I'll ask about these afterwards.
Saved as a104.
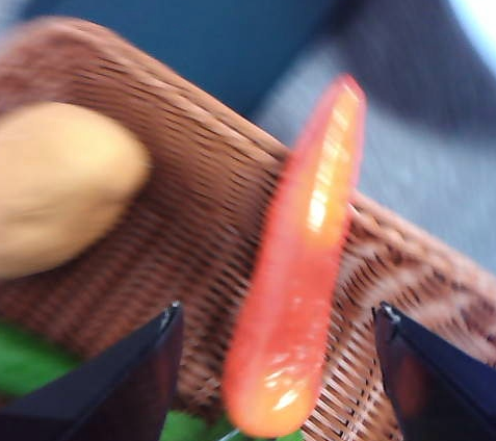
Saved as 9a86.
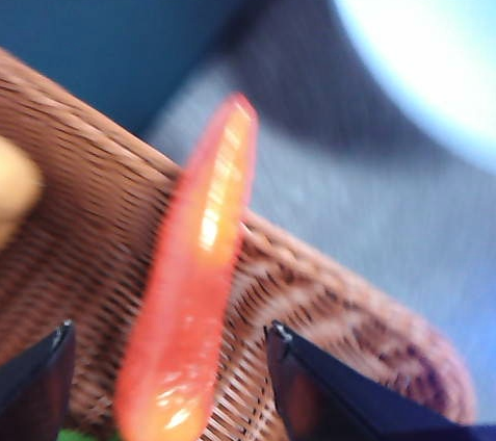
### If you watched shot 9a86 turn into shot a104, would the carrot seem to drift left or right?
Right.

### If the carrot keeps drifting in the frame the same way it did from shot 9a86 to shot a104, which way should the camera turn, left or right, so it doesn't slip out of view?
Right.

